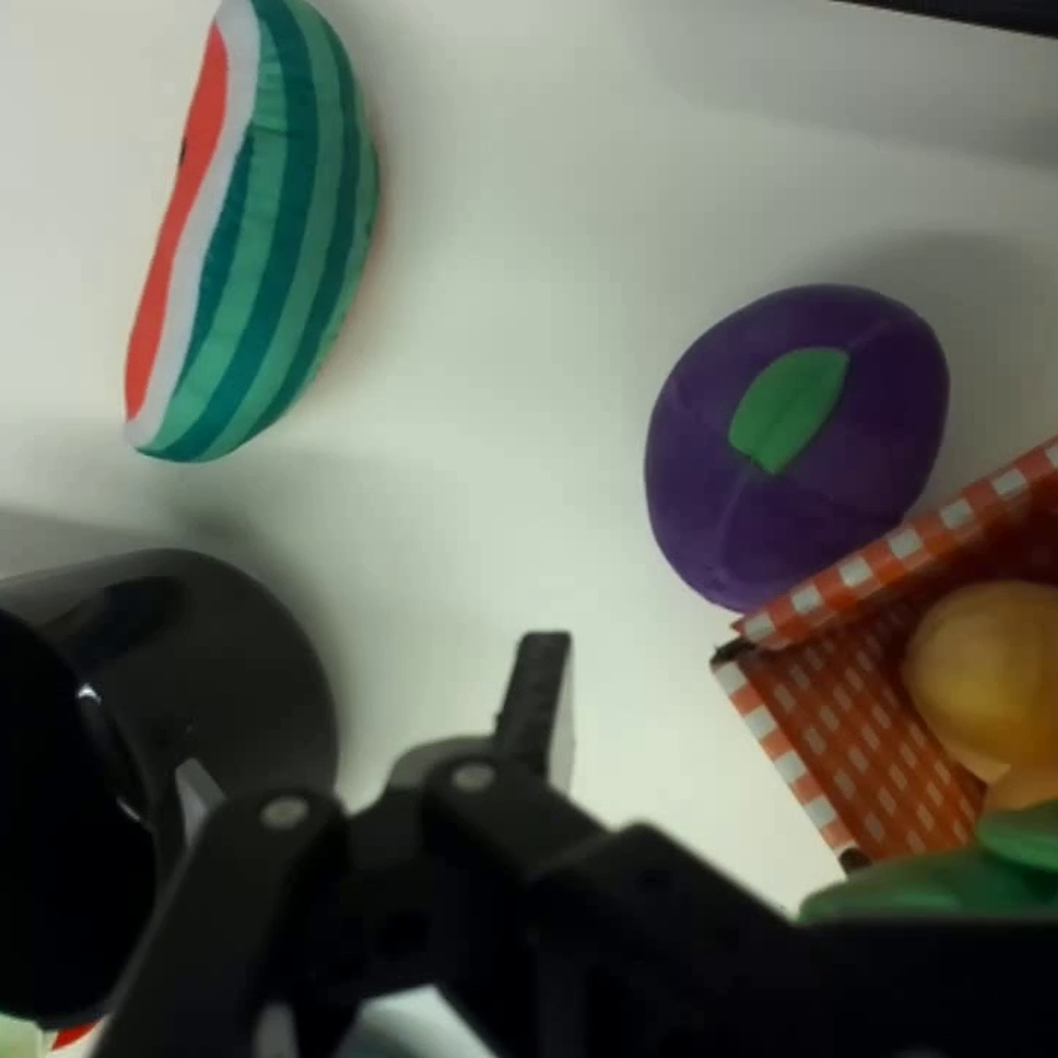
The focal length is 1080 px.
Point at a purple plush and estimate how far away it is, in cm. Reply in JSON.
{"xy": [792, 441], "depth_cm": 23.6}
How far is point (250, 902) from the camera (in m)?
0.095
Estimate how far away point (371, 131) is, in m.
0.305
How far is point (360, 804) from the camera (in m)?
0.347
